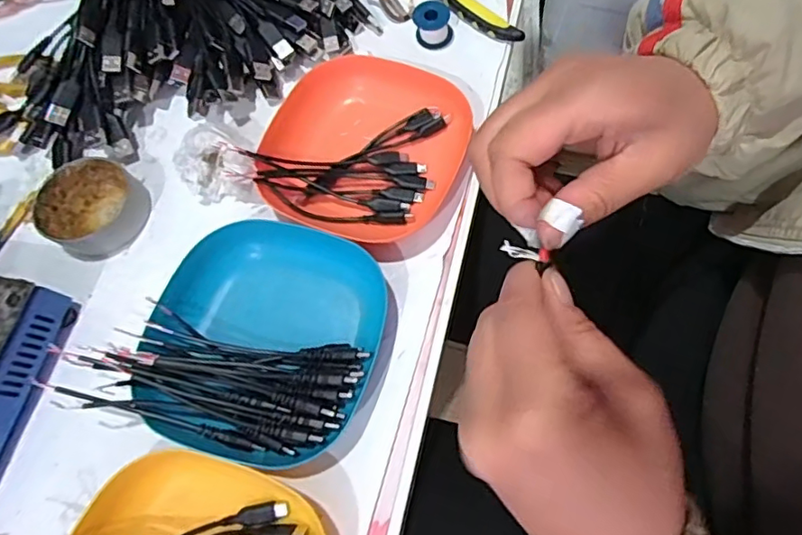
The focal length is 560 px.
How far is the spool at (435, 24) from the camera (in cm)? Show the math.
Edges: (432, 0), (432, 51)
Physical size ≈ 4.3 cm
Size in the image = 51 - 0 = 51 px
Depth = focal length × physical size / size in the image = 560 × 4.3 / 51 = 47.2 cm
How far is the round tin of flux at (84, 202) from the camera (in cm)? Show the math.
Edges: (31, 210), (151, 210)
Physical size ≈ 8.5 cm
Size in the image = 151 - 31 = 120 px
Depth = focal length × physical size / size in the image = 560 × 8.5 / 120 = 39.7 cm
